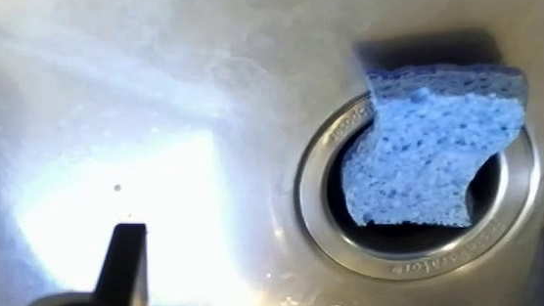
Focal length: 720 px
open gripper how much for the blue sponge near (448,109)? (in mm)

69 mm

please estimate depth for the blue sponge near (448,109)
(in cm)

30.8 cm

